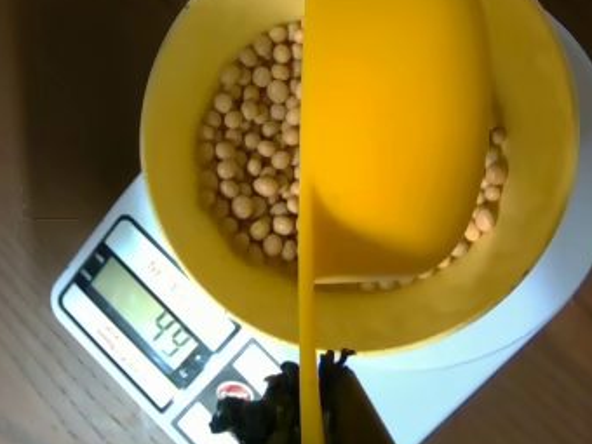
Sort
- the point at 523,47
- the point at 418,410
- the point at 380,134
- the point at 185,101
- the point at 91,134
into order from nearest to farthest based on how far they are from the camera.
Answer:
the point at 380,134
the point at 523,47
the point at 185,101
the point at 418,410
the point at 91,134

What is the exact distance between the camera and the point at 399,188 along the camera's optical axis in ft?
0.315

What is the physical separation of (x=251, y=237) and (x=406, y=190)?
100 mm

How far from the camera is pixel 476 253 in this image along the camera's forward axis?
175 millimetres

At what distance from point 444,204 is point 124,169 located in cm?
18.4

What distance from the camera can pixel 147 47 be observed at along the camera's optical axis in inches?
9.65

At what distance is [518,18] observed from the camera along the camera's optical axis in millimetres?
144

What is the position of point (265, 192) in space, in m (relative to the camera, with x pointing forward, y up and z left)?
(0.189, 0.010, 0.010)

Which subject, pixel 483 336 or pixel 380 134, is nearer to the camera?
pixel 380 134

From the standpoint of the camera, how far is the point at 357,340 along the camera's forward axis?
0.523ft

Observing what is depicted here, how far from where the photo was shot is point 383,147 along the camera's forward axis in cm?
9.5

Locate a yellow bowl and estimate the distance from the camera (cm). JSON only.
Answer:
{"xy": [180, 79], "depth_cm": 16.9}

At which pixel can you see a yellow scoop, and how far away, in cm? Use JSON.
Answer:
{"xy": [397, 96], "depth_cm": 9.5}

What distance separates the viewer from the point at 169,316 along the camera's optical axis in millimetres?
236

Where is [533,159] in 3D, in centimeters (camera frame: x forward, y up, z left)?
(16.1, 1.8, -6.8)

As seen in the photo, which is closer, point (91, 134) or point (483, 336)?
point (483, 336)

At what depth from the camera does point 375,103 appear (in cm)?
9.5

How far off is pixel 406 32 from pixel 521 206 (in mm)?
88
